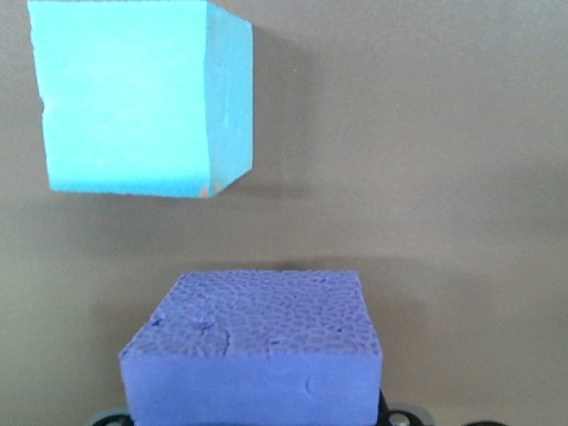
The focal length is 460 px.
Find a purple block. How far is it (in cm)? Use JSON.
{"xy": [247, 360], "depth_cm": 10.8}
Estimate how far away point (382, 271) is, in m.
0.207
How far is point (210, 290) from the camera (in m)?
0.144
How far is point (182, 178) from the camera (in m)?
0.140
